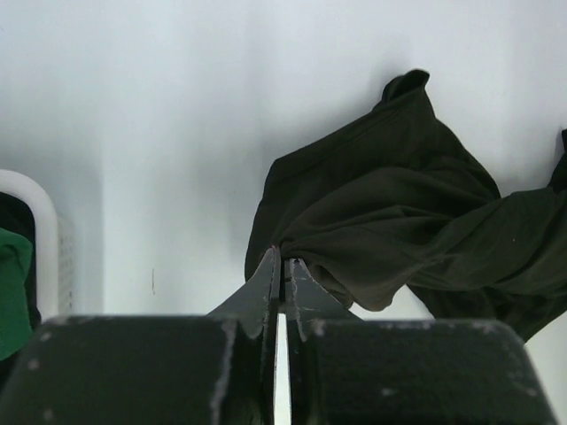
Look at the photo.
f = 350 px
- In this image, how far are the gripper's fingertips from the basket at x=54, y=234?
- approximately 179 mm
